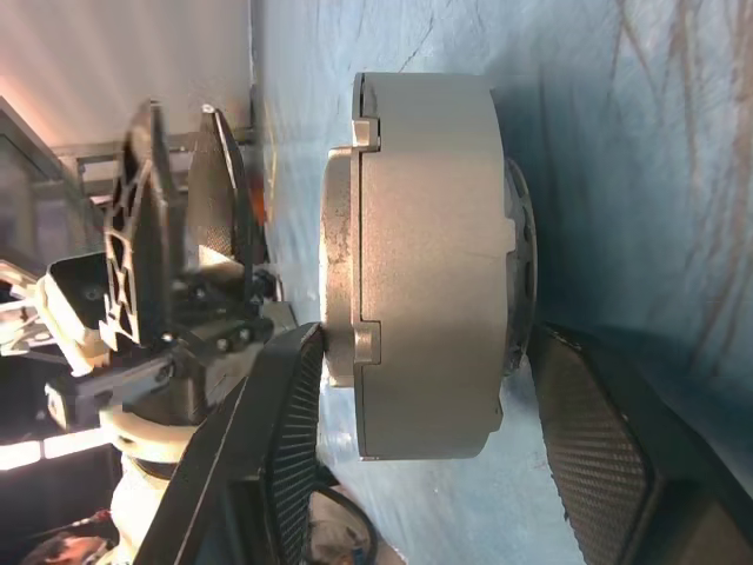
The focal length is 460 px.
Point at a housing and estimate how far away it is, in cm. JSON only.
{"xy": [430, 236], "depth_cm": 8.3}
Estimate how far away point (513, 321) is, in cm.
9.8
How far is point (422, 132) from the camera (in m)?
0.09
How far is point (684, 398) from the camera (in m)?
0.08
